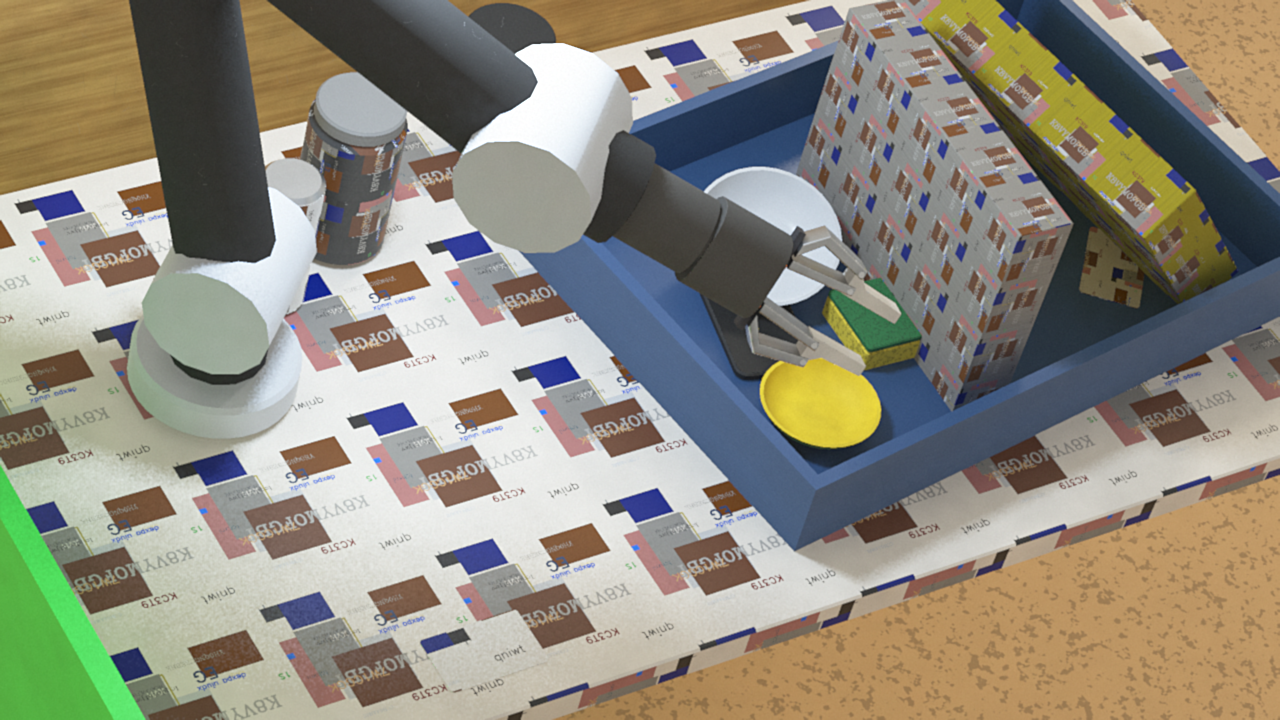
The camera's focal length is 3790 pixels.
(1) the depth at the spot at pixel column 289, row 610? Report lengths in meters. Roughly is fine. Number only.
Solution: 2.9
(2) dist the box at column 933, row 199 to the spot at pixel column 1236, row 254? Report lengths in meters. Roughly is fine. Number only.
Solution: 0.4
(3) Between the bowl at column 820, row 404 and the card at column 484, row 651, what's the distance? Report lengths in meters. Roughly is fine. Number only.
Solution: 0.4
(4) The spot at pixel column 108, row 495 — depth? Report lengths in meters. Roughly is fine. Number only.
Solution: 2.9
